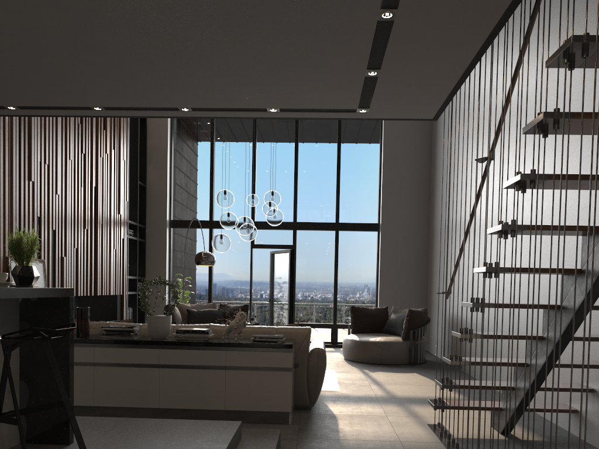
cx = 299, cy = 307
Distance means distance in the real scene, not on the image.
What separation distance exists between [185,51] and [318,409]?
10.8 ft

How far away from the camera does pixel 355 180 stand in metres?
10.4

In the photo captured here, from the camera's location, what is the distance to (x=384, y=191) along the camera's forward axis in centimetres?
1011

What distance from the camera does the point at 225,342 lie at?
4.39 metres

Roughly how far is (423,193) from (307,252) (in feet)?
8.43

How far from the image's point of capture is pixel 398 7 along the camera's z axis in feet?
8.75

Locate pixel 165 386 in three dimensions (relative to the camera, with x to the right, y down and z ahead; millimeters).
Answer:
(-1157, 684, 4434)

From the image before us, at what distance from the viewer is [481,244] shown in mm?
6868

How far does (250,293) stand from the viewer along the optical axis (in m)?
10.4

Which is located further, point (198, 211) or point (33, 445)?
point (198, 211)

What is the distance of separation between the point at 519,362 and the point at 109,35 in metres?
3.50

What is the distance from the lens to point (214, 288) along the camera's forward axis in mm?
10581

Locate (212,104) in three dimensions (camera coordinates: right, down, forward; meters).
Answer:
(-0.71, -1.64, 4.14)

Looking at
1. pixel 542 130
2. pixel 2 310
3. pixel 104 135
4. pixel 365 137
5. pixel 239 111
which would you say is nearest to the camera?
pixel 542 130

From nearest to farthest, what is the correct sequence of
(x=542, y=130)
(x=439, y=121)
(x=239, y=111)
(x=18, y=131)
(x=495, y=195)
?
(x=542, y=130), (x=239, y=111), (x=18, y=131), (x=495, y=195), (x=439, y=121)

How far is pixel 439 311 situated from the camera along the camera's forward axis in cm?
912

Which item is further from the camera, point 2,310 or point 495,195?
point 495,195

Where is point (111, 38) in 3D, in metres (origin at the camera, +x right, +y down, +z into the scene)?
(-1.12, -1.61, 3.06)

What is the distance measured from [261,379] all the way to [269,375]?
9cm

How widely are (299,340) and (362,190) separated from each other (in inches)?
250

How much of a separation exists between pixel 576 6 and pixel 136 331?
4.79m

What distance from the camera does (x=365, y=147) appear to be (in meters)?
10.4

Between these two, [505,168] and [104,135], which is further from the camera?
[104,135]
